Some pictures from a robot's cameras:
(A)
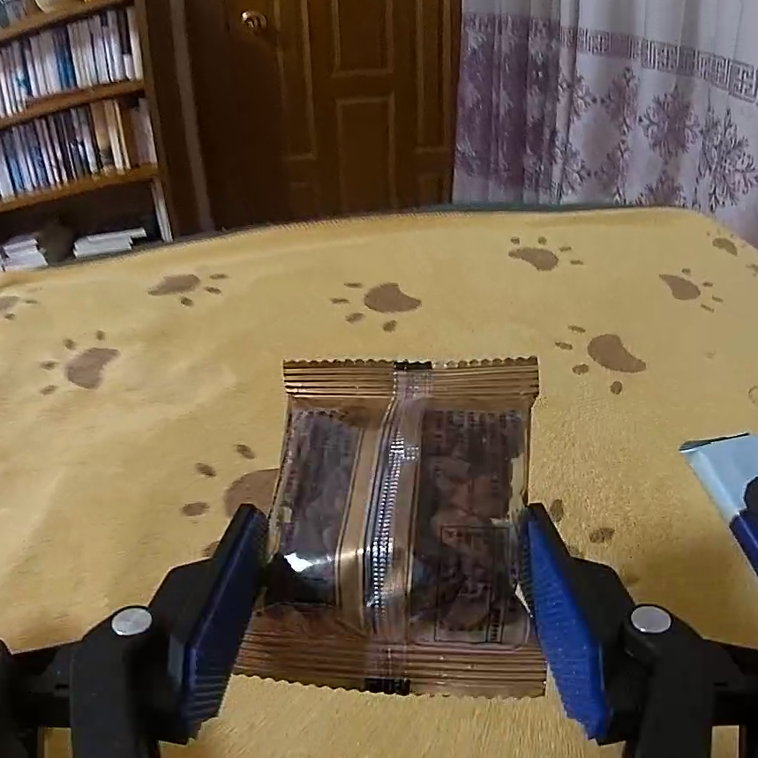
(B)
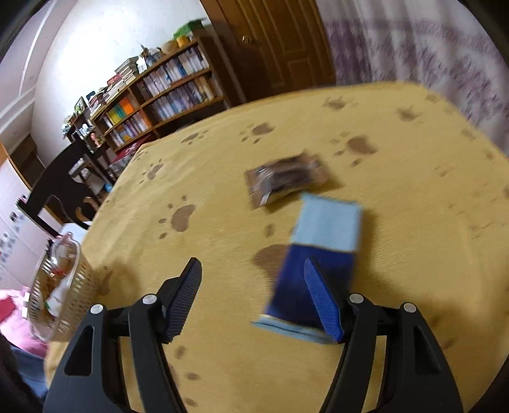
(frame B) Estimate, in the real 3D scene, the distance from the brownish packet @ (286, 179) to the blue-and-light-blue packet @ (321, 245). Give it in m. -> ~0.077 m
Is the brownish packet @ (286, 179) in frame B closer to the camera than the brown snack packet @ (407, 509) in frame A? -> No
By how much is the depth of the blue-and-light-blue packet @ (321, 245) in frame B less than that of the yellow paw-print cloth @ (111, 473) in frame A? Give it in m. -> 0.120 m
